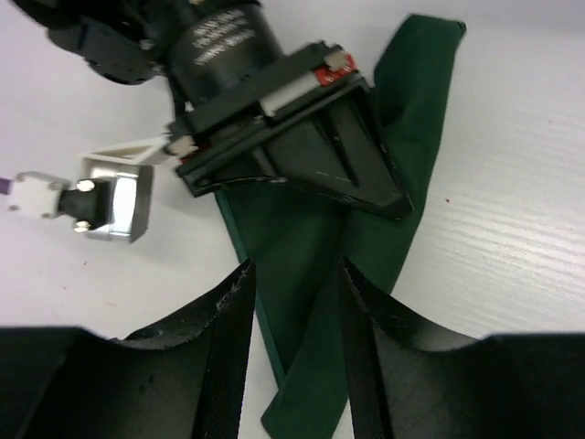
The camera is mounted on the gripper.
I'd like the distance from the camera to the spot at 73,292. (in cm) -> 30.3 cm.
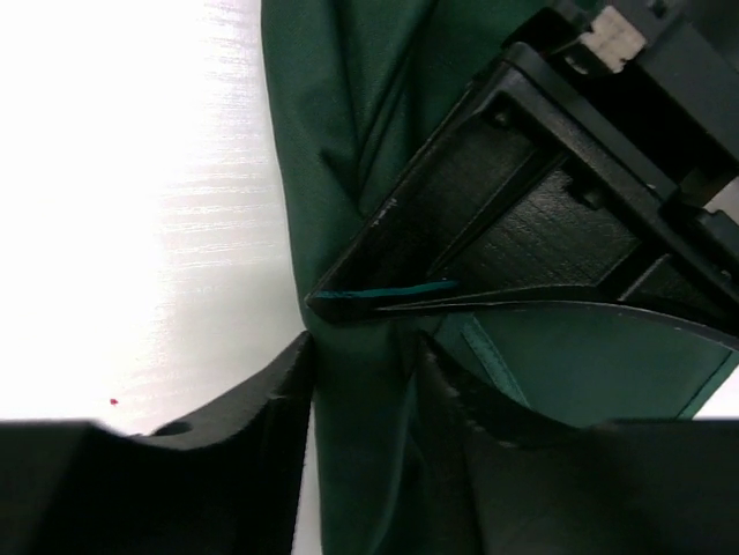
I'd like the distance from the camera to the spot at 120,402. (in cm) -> 13.6 cm.
